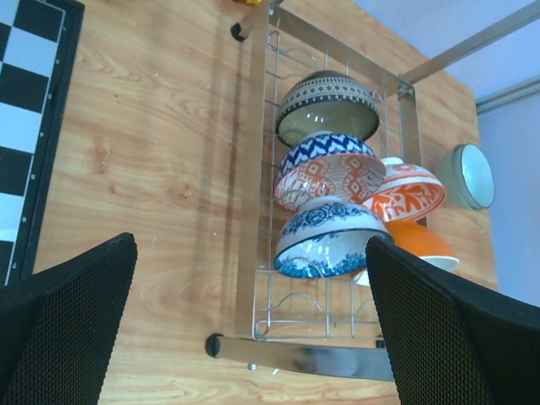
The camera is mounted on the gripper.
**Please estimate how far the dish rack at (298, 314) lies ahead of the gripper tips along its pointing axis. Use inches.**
approximately 4.1 in

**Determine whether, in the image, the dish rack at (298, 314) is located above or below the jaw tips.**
below

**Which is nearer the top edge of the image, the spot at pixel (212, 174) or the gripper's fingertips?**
the spot at pixel (212, 174)

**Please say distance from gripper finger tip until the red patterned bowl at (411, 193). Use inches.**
approximately 16.4 in

